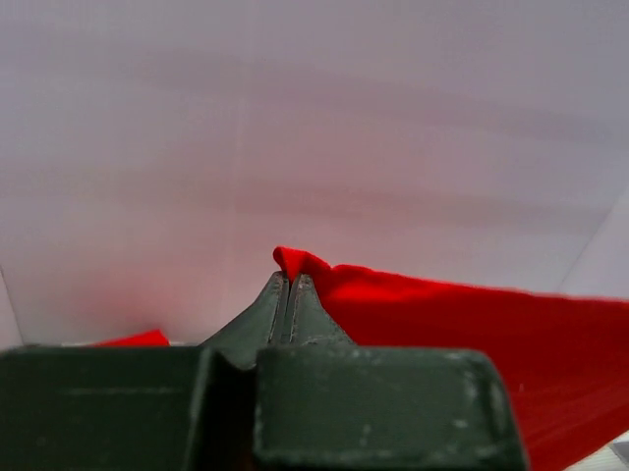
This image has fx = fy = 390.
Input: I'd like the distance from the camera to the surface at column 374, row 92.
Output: 61.3 centimetres.
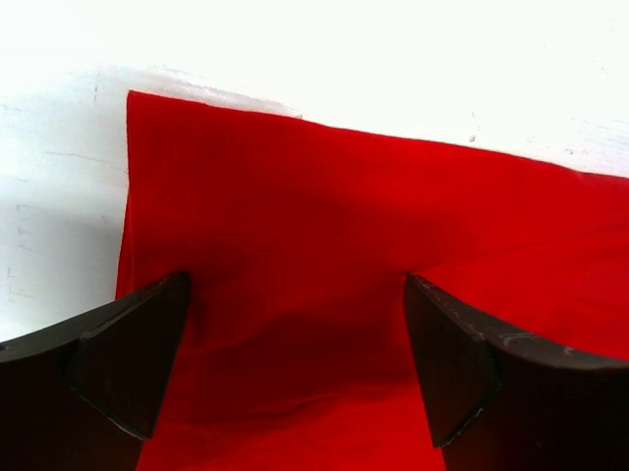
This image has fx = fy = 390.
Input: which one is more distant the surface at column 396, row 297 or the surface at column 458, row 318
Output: The surface at column 396, row 297.
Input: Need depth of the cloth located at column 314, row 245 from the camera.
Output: 14.6 centimetres.
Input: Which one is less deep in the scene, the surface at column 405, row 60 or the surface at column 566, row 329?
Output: The surface at column 405, row 60.
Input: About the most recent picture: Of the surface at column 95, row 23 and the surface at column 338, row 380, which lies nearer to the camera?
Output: The surface at column 95, row 23.
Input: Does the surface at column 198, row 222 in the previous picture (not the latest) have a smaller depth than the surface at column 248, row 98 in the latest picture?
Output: No.
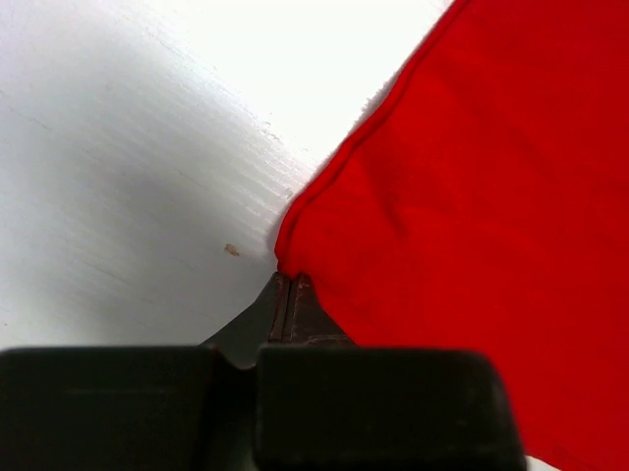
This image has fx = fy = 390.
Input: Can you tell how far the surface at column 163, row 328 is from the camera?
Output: 14.9 centimetres.
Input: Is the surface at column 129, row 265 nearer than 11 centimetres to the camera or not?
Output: No.
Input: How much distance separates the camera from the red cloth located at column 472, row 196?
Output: 15.4 centimetres.
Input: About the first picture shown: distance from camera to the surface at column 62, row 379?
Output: 3.4 centimetres.
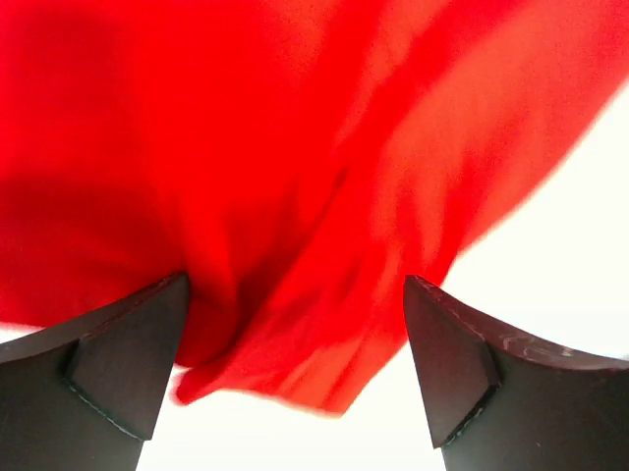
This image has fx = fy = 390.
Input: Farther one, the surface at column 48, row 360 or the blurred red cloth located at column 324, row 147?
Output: The blurred red cloth located at column 324, row 147.
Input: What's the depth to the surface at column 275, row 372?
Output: 16.6 centimetres.
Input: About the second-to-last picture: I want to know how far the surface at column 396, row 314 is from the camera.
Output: 16.3 centimetres.
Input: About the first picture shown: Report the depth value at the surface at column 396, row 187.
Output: 71.3 centimetres.
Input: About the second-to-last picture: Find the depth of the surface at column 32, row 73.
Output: 11.7 centimetres.
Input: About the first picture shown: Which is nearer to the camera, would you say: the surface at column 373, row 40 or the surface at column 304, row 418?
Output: The surface at column 304, row 418.
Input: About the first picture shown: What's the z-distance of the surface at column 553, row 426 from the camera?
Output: 17.7 centimetres.
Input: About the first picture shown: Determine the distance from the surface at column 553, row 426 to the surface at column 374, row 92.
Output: 54.1 centimetres.
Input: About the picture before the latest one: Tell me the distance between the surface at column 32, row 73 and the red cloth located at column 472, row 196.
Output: 15.8 centimetres.
